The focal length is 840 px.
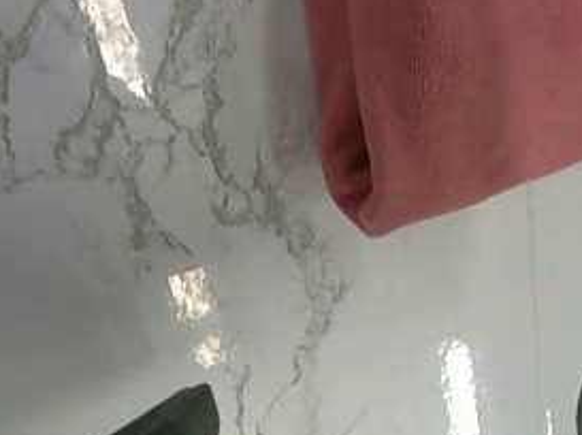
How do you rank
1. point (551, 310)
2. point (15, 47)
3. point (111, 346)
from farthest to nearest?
point (551, 310), point (111, 346), point (15, 47)

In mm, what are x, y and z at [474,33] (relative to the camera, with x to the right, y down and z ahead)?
(31, -31, 141)

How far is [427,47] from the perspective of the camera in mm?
140

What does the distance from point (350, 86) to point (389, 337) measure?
0.212 ft

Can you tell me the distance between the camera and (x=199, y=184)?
0.156m

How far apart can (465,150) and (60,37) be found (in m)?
0.069

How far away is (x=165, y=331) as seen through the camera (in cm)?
16.2

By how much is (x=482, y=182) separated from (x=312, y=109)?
0.035 metres

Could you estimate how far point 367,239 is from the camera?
17.8cm

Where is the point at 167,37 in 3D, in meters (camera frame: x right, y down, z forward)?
(-0.020, -0.029, 0.146)

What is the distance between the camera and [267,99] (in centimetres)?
15.8

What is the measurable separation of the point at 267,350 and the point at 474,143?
6.2cm

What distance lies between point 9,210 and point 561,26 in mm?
99

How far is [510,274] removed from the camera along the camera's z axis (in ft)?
0.660

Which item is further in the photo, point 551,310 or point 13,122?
point 551,310

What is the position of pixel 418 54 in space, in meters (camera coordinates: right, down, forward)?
(0.021, -0.027, 0.140)

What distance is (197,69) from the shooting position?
0.150 m

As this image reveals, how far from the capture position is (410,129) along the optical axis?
5.68 inches

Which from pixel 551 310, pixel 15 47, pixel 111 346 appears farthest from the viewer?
pixel 551 310

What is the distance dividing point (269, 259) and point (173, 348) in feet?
0.083

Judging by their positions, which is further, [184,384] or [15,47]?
[184,384]

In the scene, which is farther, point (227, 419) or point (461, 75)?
point (227, 419)

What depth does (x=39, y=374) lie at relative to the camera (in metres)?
0.153
